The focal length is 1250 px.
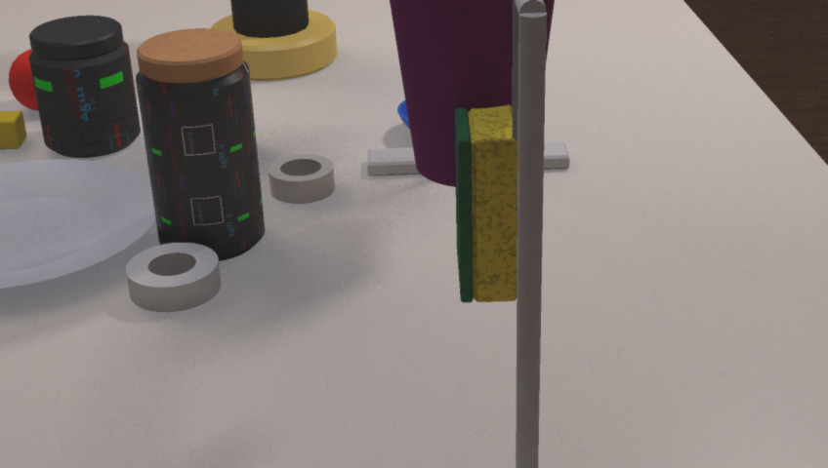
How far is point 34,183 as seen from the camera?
3.220 feet

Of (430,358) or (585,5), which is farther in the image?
(585,5)

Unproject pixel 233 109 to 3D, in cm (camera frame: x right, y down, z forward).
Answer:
(-12.0, -8.3, 83.3)

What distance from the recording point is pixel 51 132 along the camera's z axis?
1.037 m

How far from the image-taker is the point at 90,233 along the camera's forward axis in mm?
915

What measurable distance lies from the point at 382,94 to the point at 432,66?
1.868 feet

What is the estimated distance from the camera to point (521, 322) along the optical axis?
52.6 centimetres

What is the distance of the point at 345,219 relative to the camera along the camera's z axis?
930 millimetres

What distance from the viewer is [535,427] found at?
1.809 ft

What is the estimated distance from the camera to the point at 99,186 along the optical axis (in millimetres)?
970

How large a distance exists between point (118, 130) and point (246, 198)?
0.744 feet

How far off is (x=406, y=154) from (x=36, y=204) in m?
0.289

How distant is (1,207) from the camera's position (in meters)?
0.959

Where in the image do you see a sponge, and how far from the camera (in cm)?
[486,204], 57.5 cm

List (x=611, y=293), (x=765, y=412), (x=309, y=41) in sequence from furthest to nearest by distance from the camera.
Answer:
(x=309, y=41) → (x=611, y=293) → (x=765, y=412)

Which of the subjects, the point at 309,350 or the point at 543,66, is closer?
the point at 543,66

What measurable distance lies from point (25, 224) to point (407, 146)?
312 millimetres

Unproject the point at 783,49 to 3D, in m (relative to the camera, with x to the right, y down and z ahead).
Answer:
(0.985, -0.493, 3.339)
